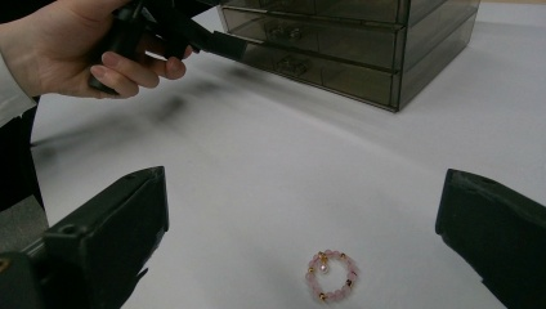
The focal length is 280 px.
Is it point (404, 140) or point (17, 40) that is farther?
point (17, 40)

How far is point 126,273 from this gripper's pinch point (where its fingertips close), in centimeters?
6.6

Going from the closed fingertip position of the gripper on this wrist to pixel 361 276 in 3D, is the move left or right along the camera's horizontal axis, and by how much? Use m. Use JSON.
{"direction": "right", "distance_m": 0.038}

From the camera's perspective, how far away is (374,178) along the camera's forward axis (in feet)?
0.618

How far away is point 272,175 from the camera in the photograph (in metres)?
0.212

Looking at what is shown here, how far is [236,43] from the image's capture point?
300 mm

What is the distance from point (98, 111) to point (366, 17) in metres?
0.344

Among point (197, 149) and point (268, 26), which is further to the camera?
point (268, 26)

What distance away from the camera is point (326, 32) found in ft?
0.771

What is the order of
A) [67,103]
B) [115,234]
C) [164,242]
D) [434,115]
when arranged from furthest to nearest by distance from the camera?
[67,103], [434,115], [164,242], [115,234]

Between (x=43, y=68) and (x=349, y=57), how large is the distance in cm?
26.5

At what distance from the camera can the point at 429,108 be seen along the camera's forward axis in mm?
224

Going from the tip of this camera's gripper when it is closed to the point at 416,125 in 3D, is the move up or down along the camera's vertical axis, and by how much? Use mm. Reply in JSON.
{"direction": "up", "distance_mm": 29}

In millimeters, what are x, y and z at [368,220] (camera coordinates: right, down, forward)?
(58, 40, 167)

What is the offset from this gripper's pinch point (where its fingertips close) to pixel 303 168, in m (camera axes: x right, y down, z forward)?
(0.014, 0.004, 0.098)

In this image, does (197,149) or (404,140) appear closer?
(404,140)

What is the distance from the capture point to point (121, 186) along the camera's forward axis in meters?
0.078

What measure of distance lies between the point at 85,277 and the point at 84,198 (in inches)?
8.94

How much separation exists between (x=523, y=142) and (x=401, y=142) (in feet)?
0.238

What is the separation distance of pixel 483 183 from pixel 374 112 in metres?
0.177

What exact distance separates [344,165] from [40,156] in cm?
33.6

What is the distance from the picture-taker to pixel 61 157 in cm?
30.5

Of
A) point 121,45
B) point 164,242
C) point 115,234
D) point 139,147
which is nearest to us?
point 115,234

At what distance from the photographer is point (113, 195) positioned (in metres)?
0.073

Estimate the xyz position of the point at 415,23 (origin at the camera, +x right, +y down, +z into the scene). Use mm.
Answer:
(97, -89, 189)

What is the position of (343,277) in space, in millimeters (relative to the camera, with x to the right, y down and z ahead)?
(37, 65, 147)

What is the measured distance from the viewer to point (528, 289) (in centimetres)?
5.7
